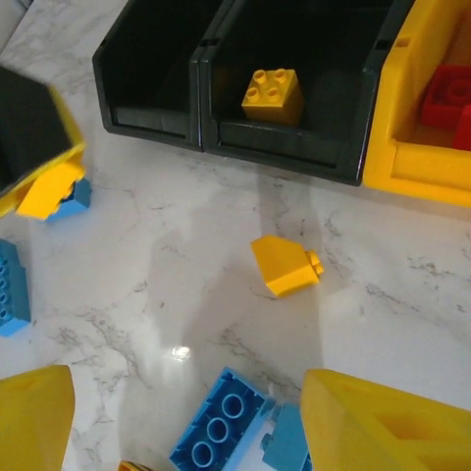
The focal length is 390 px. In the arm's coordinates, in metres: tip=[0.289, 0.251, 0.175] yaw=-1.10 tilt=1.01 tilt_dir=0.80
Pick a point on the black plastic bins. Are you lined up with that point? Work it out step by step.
Black plastic bins: at (157, 122)
Where the gripper would land if lowered vertically: (317, 423)
Gap right in the picture ≈ -0.088 m
Gap up in the picture ≈ 0.231 m
Picture right, in the arm's axes = (cos(yaw), sin(yaw)) = (cos(-1.10), sin(-1.10)) = (0.454, -0.891)
Picture up, in the arm's axes = (-sin(yaw), cos(yaw)) = (0.891, 0.454)
Move = gap right × picture right + gap up × picture up = -0.088 × (0.454, -0.891) + 0.231 × (0.891, 0.454) = (0.166, 0.183) m
Goal = tip + move = (0.289, 0.251) + (0.166, 0.183) = (0.455, 0.434) m
Distance to move = √(0.166² + 0.183²) = 0.247 m
Lined up (within 0.02 m)? 0.247 ≥ 0.02, so no
